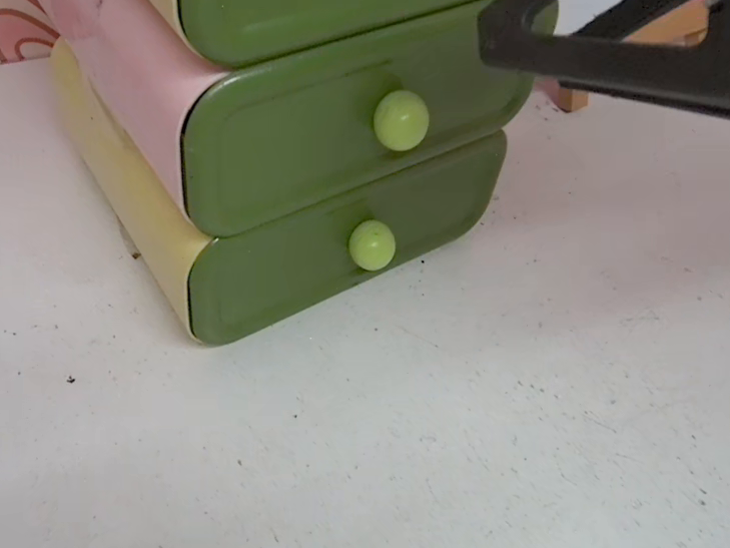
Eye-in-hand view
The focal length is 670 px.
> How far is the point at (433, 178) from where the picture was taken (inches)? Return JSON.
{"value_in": 14.0}
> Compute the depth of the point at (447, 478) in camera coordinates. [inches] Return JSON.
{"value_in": 12.5}
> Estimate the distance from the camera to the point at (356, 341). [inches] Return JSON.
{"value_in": 14.3}
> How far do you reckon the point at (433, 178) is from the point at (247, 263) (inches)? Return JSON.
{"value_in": 4.3}
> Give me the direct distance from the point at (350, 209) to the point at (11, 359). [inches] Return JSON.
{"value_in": 7.3}
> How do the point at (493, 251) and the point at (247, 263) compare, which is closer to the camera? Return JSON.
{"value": "point at (247, 263)"}
